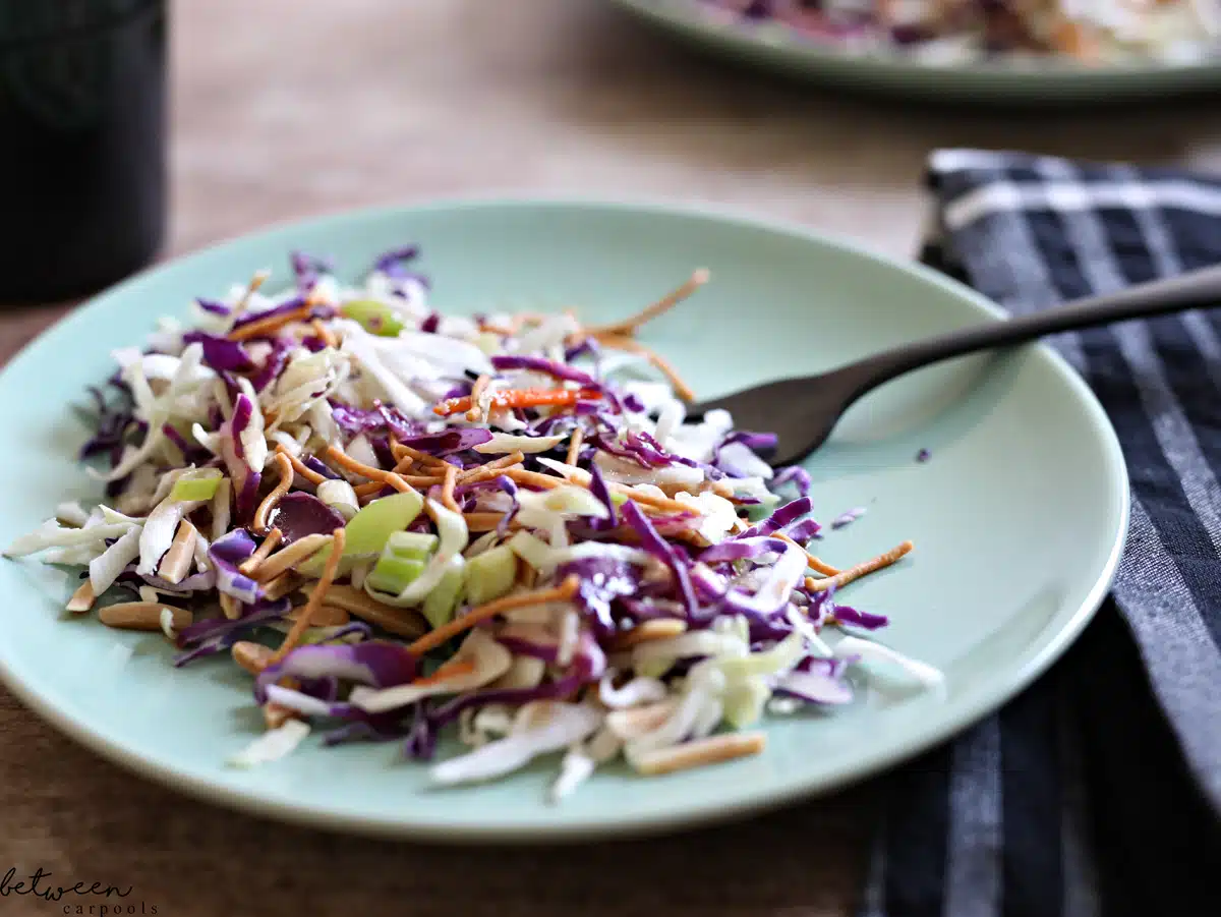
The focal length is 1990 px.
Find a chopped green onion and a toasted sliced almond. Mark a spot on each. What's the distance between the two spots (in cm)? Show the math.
Chopped green onion: pixel (370, 529), depth ≈ 37.9 cm
Toasted sliced almond: pixel (700, 752), depth ≈ 34.3 cm
Offset across the image ≈ 7.2 cm
Depth offset = 37.9 - 34.3 = 3.6 cm
Distance = sqrt(offset across the image^2 + depth offset^2) = sqrt(7.2^2 + 3.6^2) = 8.0 cm
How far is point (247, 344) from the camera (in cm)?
44.7
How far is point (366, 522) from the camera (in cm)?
37.9
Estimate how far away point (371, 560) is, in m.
0.383
